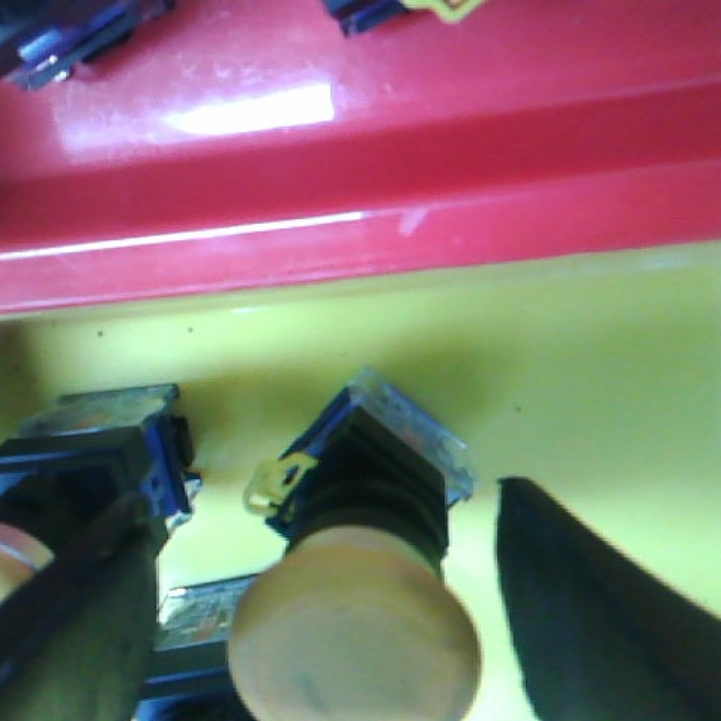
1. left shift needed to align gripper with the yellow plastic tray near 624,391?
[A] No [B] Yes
[A] No
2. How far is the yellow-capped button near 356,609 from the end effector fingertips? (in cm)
1.3 cm
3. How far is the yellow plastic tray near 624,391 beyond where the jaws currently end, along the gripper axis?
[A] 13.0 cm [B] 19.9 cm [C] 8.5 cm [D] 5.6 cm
[D] 5.6 cm
